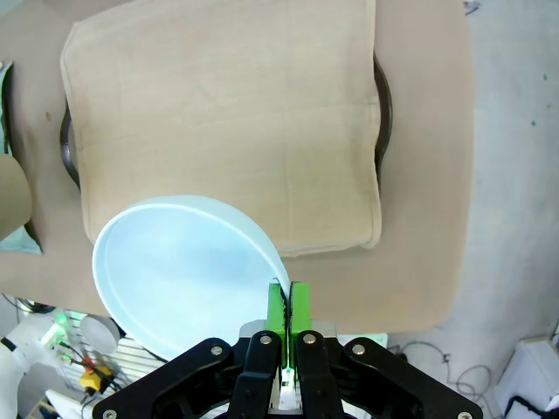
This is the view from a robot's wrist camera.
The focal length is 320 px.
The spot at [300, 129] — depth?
Its depth is about 34.4 centimetres.

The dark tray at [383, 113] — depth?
Its depth is about 30.1 centimetres.

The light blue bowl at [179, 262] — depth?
Its depth is about 17.8 centimetres.

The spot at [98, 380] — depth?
Its depth is about 71.5 centimetres.

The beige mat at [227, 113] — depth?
Its depth is about 34.9 centimetres.

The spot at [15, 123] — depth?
Its depth is about 39.4 centimetres.

